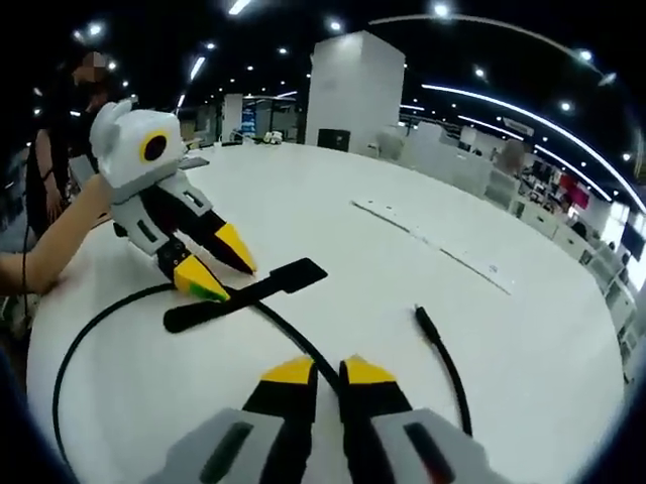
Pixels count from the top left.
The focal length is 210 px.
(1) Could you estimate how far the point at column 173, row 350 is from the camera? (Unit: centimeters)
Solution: 10.9
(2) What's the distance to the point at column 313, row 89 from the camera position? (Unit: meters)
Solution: 2.527
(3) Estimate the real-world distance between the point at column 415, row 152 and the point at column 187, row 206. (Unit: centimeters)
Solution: 107.9
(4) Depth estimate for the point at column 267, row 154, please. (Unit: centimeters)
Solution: 82.4
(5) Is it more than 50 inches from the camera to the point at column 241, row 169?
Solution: no
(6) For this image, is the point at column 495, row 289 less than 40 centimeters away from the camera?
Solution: yes
